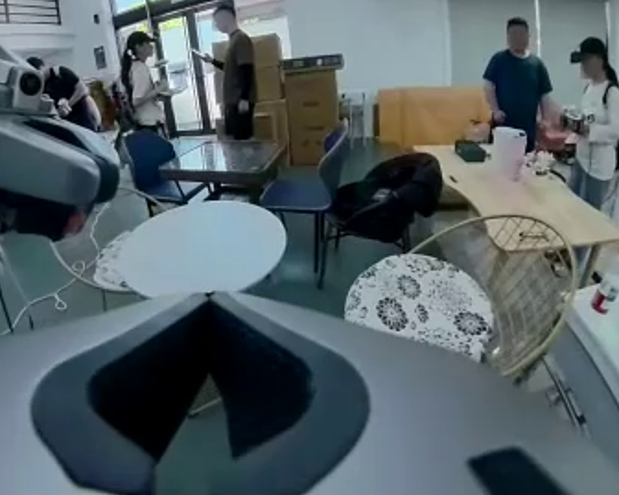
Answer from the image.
Straight-line distance, the surface at <175, 21> to the free chair seen at <420, 302>, in metres? I get 5.15 metres.
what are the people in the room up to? They're standing around in small groups by the tables and doors, but the exact task isn't clear.
If you stretched a string from the surface at <155, 21> straight to the surface at <476, 161>, how long would it be, in metres? roughly 5.06 metres
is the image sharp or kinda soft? It's fairly soft, with blurry detail on the people and furniture in the background.
From where the camera sits, does the surface at <218, 256> lie nearer than the surface at <476, 161>? Yes or no? Yes
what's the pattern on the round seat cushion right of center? It has a dark floral print on a white background.
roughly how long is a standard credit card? A standard credit card is about 8.6 cm long.
checking depth order, the surface at <264, 76> or the free chair seen at <420, 302> nearer the camera? Looks like the free chair seen at <420, 302>.
